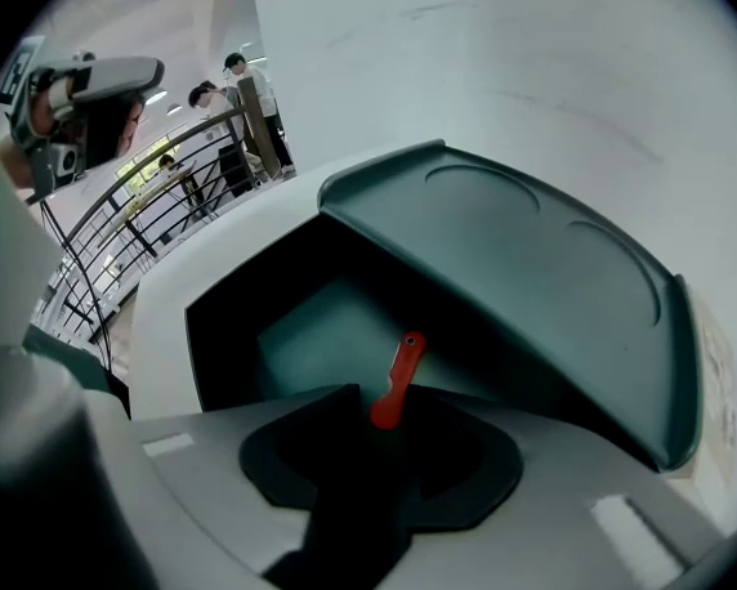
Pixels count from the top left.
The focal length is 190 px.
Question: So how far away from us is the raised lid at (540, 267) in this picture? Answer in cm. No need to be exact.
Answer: Its depth is about 7cm.

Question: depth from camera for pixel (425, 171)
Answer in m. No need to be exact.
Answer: 0.13m, roughly.

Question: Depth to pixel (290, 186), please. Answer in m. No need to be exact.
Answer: Depth: 0.30m.

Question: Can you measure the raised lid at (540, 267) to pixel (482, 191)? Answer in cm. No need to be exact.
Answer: The distance is about 7cm.

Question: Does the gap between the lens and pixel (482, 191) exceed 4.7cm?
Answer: yep

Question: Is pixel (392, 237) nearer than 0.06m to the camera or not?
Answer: nope

